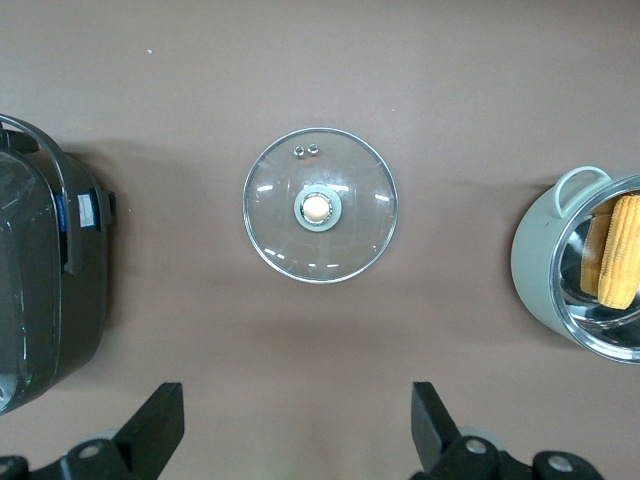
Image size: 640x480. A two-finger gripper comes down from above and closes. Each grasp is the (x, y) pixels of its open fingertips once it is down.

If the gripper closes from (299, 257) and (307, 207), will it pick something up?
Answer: No

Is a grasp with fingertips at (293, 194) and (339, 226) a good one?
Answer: Yes

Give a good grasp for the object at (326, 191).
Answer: [[299, 183], [335, 230]]

